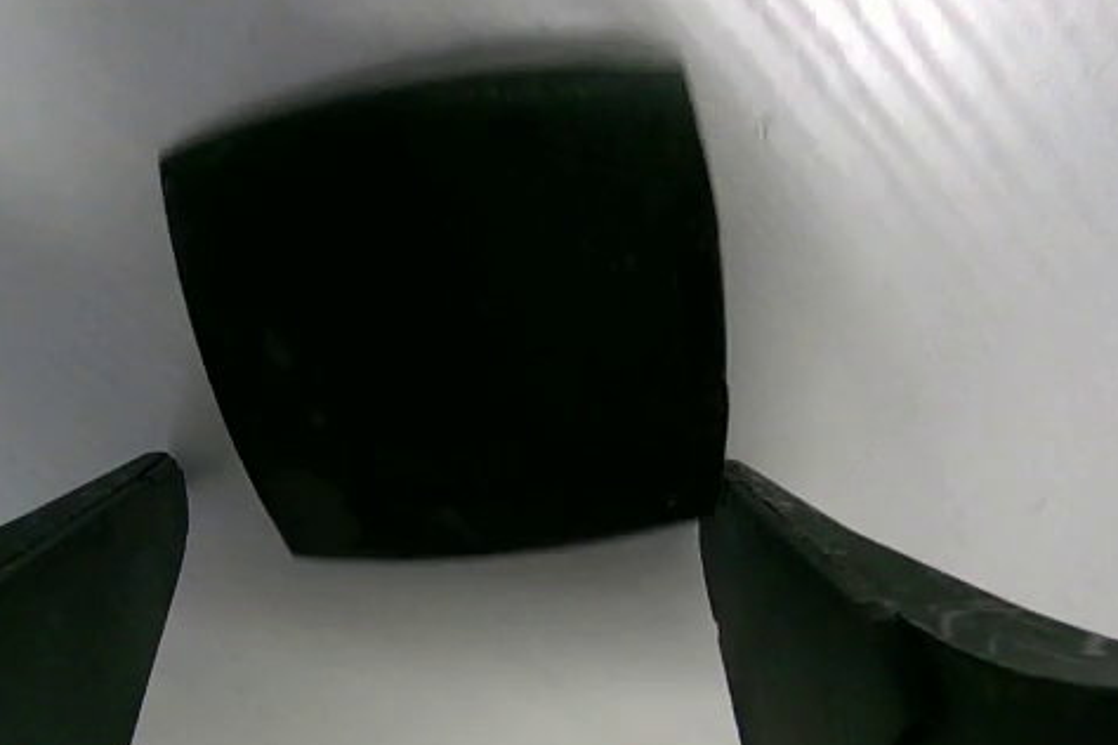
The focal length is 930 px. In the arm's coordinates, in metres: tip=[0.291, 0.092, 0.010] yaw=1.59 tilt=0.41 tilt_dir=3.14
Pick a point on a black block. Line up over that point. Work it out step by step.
Black block: pixel (454, 293)
Going straight down, the gripper lands at: (437, 478)
Offset right in the image ≈ 0.003 m
Offset up in the image ≈ 0.039 m
Image right, in the arm's axes = (cos(yaw), sin(yaw)) = (cos(1.59), sin(1.59)) = (-0.019, 1.000)
Image up, in the arm's axes = (-sin(yaw), cos(yaw)) = (-1.000, -0.019)
Move = offset right × image right + offset up × image up = 0.003 × (-0.019, 1.000) + 0.039 × (-1.000, -0.019) = (-0.039, 0.002) m
New position = tip + move = (0.291, 0.092) + (-0.039, 0.002) = (0.252, 0.094) m
Length of the move = √((-0.039)² + 0.002²) = 0.039 m
Lined up before the move (within 0.02 m)? 0.039 ≥ 0.02, so no
